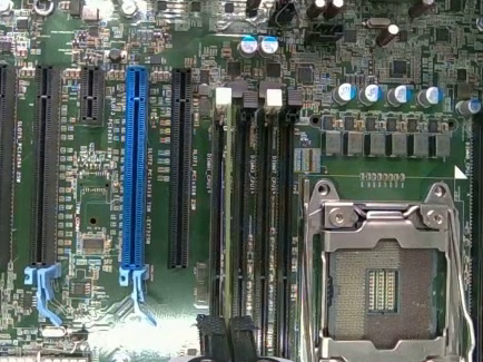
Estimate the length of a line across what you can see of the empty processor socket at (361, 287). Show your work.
True size: about 7.6 cm
Endpoints: (302, 285), (464, 292)
Size in the image = sqrt((464 - 302)^2 + (292 - 285)^2) = 162 px
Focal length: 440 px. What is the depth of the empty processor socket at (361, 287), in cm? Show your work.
Depth = focal length * true size / size in the image = 440 * 7.6 / 162 = 20.6 cm
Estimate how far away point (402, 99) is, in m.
0.201
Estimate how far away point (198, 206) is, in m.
0.204
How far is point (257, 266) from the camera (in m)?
0.203
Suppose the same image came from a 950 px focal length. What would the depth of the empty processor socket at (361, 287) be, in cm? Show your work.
Depth = focal length * true size / size in the image = 950 * 7.6 / 162 = 44.6 cm
